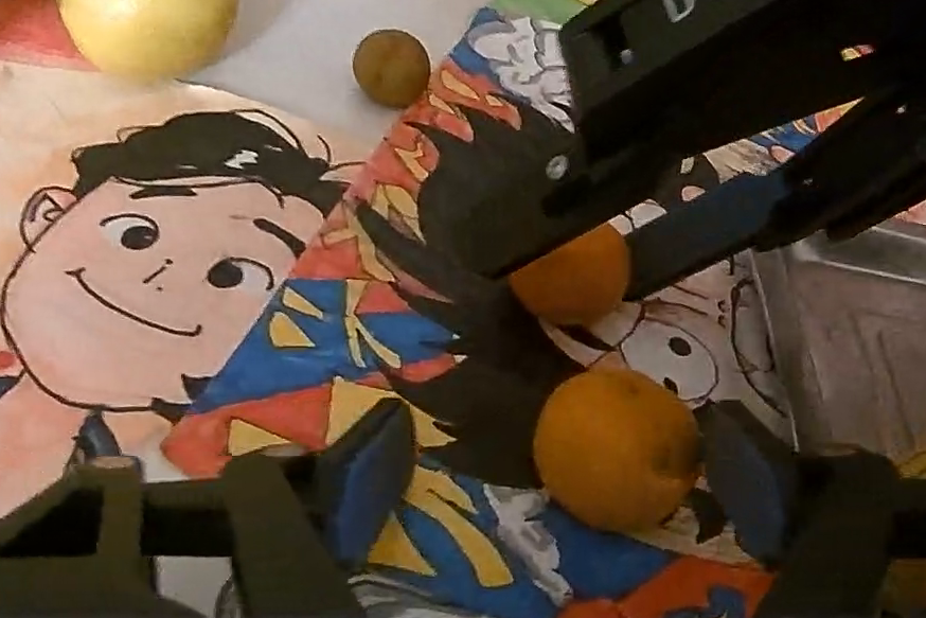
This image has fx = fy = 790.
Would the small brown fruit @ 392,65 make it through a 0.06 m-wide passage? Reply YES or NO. YES.
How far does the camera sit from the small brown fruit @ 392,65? Around 0.262 m.
